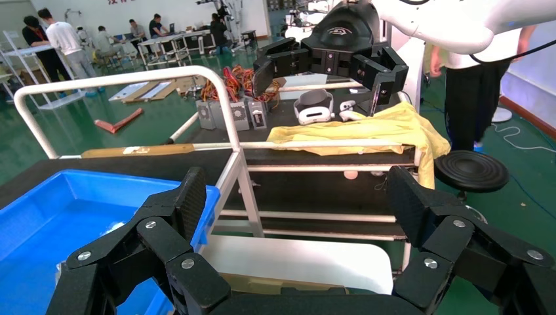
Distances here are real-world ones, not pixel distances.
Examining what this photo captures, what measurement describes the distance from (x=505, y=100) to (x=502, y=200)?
2.522 metres

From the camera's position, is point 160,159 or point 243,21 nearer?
point 160,159

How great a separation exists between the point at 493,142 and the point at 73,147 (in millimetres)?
5210

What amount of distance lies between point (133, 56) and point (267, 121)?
6.426m

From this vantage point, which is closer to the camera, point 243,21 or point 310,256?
point 310,256

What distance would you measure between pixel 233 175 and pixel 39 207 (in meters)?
0.405

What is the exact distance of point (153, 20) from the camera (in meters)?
6.319

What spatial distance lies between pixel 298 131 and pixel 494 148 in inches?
120.80

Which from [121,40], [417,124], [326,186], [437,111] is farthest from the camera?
[121,40]

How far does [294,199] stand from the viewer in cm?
146.2

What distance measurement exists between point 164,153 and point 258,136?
0.562 metres

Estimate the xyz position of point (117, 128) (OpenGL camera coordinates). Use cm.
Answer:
(-230.3, 46.8, -405.8)

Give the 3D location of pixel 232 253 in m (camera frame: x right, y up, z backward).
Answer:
(-0.127, -0.255, -0.784)

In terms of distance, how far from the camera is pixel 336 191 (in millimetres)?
1507

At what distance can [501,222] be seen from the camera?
7.396 feet

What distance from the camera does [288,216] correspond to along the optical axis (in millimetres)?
1379

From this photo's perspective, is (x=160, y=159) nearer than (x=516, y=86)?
Yes

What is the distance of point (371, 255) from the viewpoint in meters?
0.746

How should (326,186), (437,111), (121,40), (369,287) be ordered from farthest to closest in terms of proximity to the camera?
(121,40)
(437,111)
(326,186)
(369,287)

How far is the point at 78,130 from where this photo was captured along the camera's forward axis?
160.43 inches

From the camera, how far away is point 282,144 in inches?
45.71

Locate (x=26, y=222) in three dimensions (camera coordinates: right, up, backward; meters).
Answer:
(-0.463, -0.112, -0.520)

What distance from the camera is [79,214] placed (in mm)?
574
